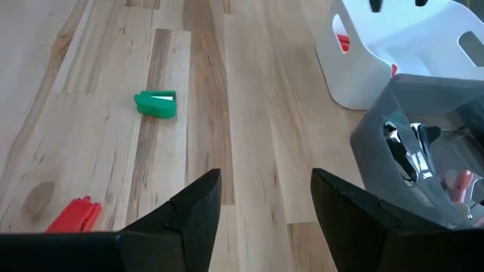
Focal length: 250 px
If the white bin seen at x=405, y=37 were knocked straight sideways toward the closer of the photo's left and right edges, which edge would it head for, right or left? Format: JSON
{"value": "right"}
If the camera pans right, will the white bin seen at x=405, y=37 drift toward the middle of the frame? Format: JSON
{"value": "yes"}
